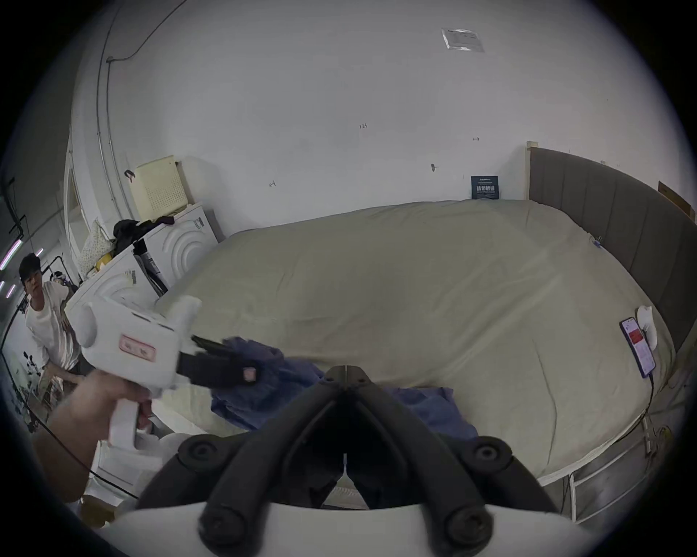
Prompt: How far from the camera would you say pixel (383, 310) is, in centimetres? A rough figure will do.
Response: 43 cm

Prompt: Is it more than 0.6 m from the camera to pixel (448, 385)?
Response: no

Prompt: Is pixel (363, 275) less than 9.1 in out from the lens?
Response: no

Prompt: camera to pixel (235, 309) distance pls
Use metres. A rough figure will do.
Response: 0.55 m

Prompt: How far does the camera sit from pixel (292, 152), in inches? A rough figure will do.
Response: 41 in

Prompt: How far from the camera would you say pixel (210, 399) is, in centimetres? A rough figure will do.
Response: 32 cm

